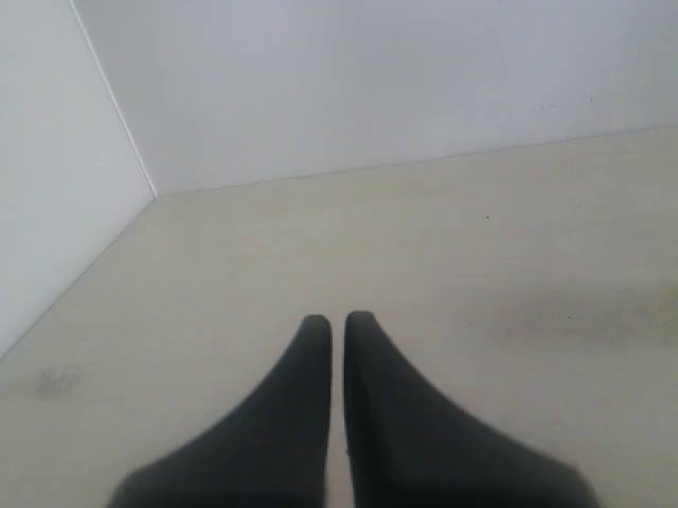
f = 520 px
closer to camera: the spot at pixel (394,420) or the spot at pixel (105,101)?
spot at pixel (394,420)
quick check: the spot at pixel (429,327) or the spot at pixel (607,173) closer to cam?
spot at pixel (429,327)
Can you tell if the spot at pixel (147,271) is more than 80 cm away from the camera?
No.
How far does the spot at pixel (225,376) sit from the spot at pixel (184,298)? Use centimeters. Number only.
13.0
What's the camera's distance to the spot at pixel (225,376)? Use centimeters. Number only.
39.6
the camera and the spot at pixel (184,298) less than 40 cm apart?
No.
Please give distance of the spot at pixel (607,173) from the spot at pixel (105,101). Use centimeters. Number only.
61.1
